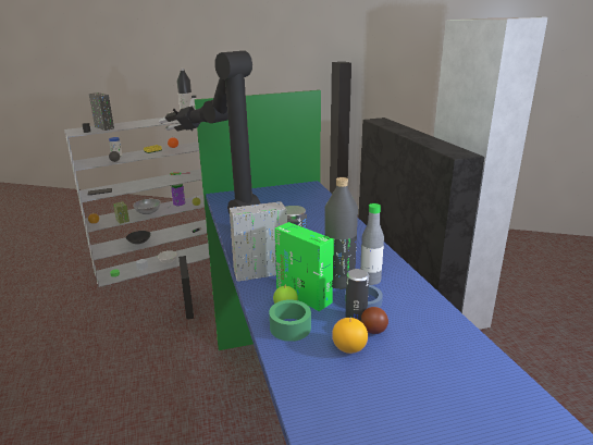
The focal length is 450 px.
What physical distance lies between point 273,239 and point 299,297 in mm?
186

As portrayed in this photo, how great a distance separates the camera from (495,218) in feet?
7.38

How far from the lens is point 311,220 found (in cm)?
172.3

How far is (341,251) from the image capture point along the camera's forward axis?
48.87 inches

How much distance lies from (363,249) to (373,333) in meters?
0.26

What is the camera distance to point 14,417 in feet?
6.38

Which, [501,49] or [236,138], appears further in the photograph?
[501,49]

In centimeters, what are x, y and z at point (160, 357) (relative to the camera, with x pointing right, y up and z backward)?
(-70.1, -69.4, -230.3)

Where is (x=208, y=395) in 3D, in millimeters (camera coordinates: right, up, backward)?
(-406, -793, -2077)

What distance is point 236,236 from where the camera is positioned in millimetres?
1268

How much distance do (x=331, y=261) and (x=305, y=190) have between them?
34.58 inches

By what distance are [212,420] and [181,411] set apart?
0.15 meters

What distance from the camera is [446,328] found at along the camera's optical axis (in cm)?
113.5

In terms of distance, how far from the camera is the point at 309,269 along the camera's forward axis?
1166 millimetres

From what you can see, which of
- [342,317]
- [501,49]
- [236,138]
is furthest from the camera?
[501,49]

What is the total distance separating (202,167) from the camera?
194.3cm

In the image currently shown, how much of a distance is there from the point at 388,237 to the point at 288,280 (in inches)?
56.90

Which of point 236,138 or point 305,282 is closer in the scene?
point 305,282

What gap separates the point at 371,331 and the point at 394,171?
4.805 feet

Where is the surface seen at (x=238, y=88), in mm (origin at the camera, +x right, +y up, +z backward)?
(-176, 407, -1353)

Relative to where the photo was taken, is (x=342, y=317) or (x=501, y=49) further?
(x=501, y=49)

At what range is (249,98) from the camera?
188.7 cm

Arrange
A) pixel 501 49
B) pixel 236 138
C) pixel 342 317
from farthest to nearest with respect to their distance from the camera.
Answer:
pixel 501 49, pixel 236 138, pixel 342 317
